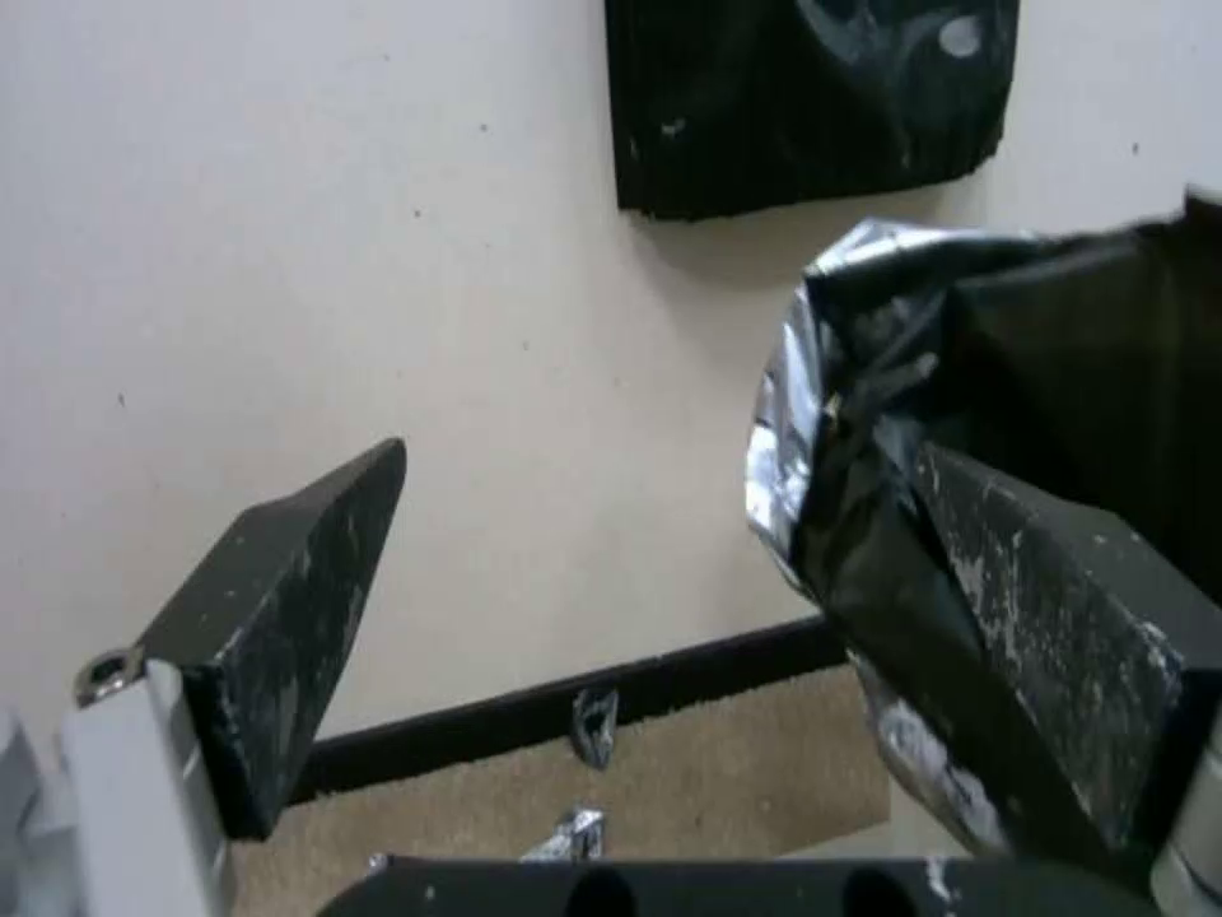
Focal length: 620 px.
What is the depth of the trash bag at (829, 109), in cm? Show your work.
Actual size ~ 30.1 cm
Opposite edges: (611, 109), (1004, 109)
Size in the image = 1004 - 611 = 393 px
Distance from the camera = focal length * actual size / size in the image = 620 * 30.1 / 393 = 47.5 cm
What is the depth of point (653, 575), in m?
0.636
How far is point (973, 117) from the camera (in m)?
0.464
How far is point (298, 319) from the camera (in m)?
0.496
